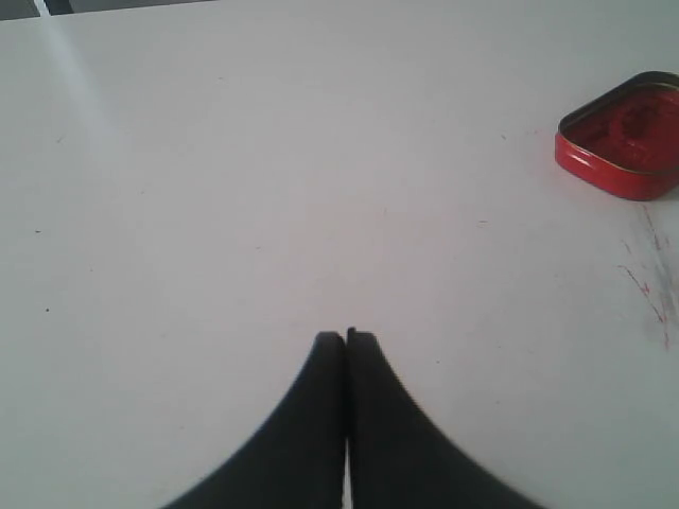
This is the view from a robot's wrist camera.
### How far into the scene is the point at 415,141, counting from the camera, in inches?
~15.9 in

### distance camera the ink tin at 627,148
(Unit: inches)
~13.9 in

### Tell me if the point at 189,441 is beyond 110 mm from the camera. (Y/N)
Y

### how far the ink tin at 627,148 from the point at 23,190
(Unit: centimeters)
~42.9 cm

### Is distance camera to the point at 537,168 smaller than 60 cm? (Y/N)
Y

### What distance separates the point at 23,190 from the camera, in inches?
~15.4 in

